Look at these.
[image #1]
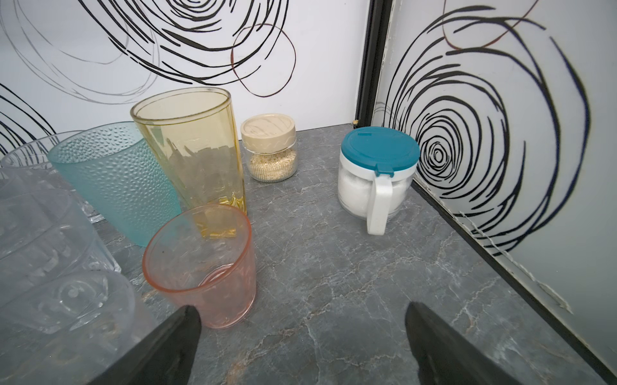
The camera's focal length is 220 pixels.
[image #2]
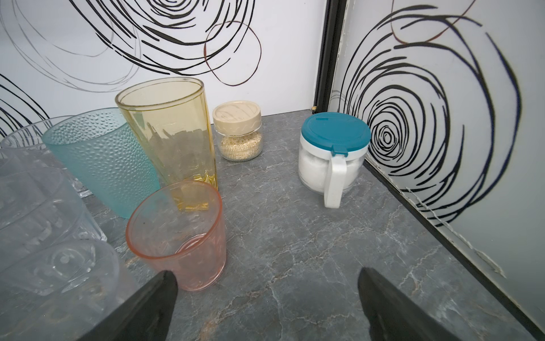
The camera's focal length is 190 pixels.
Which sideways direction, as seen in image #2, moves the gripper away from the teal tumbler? right
